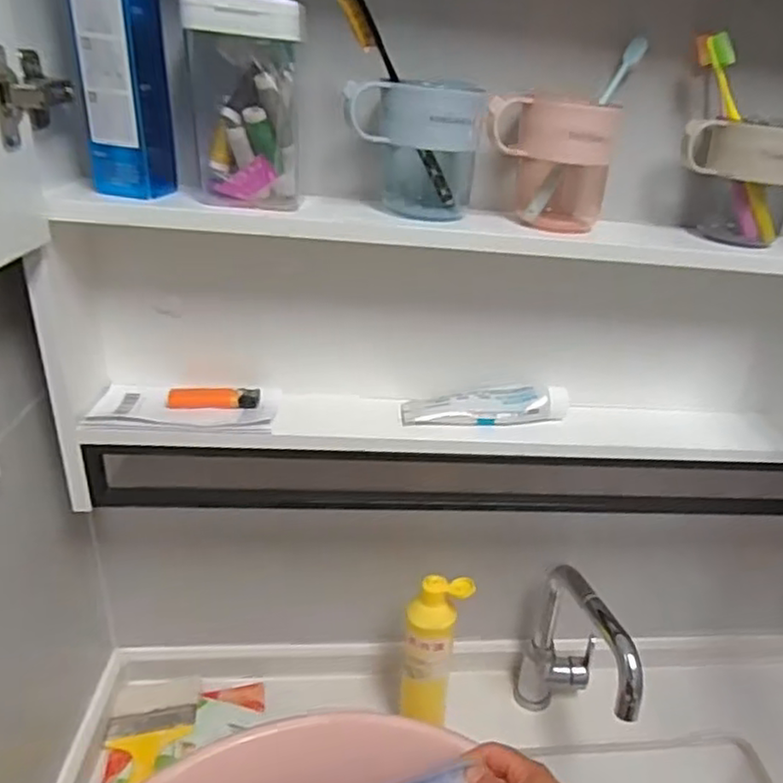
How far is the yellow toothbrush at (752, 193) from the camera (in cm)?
59.4
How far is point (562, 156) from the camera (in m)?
0.541
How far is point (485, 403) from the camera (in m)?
0.656
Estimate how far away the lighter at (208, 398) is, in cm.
63.4
